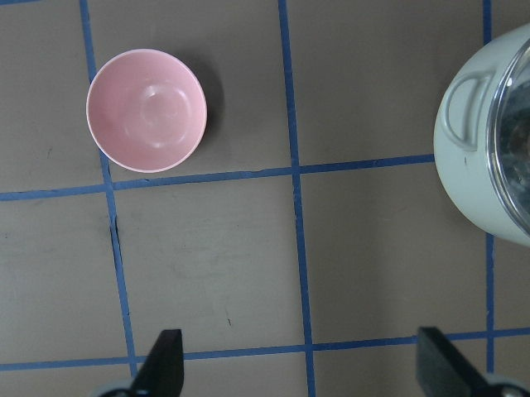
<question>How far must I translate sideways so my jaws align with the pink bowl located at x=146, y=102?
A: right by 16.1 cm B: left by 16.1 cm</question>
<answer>B: left by 16.1 cm</answer>
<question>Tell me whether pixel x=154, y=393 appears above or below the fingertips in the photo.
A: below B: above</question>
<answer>A: below</answer>
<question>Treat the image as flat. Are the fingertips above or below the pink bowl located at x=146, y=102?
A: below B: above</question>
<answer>A: below</answer>
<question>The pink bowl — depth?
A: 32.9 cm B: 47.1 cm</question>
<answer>B: 47.1 cm</answer>
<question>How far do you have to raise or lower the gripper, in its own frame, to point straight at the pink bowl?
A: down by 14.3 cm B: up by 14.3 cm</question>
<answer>B: up by 14.3 cm</answer>
